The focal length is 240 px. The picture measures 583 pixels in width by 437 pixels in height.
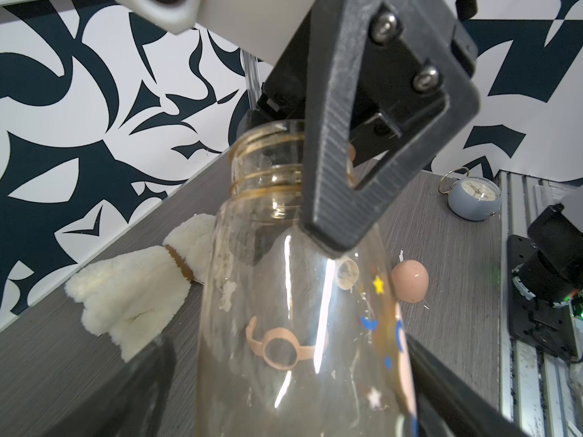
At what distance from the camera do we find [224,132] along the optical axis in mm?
760

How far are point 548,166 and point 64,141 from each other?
1020 mm

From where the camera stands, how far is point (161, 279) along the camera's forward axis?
0.360 meters

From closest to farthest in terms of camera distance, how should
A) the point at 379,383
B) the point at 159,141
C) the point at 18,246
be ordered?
the point at 379,383 → the point at 18,246 → the point at 159,141

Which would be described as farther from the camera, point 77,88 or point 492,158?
point 492,158

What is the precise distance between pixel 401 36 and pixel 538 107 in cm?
68.5

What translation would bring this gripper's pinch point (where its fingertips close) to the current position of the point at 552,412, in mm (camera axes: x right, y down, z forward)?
(320, 174, 226)

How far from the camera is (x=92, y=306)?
11.67 inches

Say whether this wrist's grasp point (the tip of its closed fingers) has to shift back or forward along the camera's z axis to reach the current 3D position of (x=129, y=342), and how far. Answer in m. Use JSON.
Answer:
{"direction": "forward", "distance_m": 0.235}

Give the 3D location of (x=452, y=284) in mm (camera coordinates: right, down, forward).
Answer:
(272, 104, 437)

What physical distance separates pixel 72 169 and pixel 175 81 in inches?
11.56

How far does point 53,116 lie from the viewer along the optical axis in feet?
1.304

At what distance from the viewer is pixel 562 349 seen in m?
0.360

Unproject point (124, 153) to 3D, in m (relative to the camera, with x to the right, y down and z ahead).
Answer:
(-0.373, -0.135, 0.518)

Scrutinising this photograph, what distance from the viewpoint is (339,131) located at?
0.064m

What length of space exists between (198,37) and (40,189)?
1.540 feet

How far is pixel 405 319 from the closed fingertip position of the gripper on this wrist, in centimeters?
36.8

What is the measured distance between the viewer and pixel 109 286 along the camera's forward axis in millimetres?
318

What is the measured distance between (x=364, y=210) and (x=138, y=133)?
2.037 feet

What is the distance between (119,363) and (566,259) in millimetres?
630

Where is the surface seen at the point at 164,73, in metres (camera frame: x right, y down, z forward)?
(-0.296, -0.318, 0.542)

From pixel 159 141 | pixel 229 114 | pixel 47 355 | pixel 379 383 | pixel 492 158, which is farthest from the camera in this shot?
pixel 229 114

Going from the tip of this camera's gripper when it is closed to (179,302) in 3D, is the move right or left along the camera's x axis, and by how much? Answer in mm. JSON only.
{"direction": "left", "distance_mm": 176}

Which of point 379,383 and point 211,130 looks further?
point 211,130

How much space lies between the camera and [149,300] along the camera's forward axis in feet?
1.149

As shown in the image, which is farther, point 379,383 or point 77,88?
point 77,88

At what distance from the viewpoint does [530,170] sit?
60.9cm
